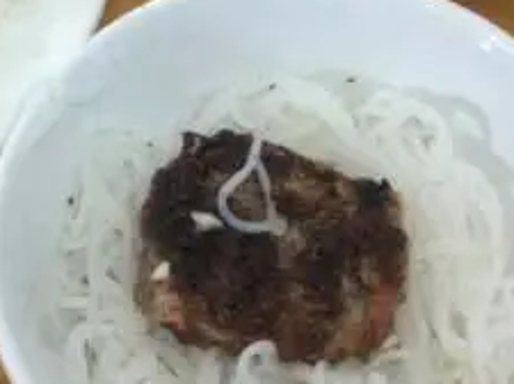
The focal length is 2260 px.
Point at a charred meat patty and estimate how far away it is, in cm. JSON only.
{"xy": [270, 270], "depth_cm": 44.8}
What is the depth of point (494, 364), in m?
0.449
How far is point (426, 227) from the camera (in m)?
0.471
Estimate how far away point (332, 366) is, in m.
0.448
